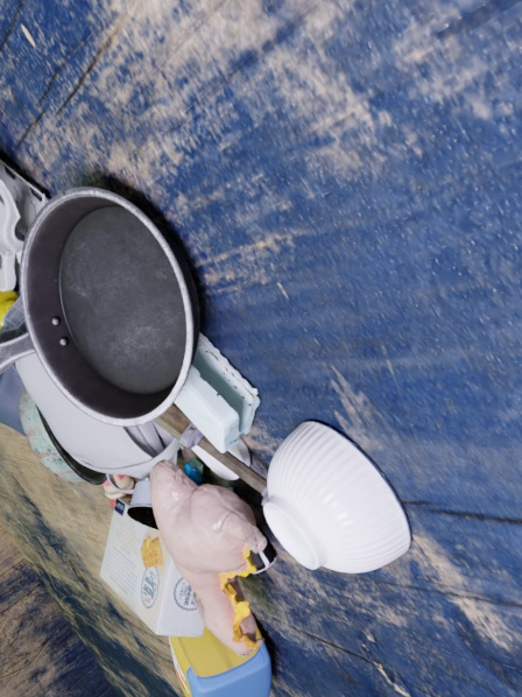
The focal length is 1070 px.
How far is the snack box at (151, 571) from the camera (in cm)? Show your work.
Edge pixels: (117, 505), (195, 636)
Actual size ≈ 17.4 cm
Apparent size = √((195 - 117)² + (636 - 505)²) = 152 px
Depth = focal length · actual size / apparent size = 1070 · 17.4 / 152 = 122.5 cm
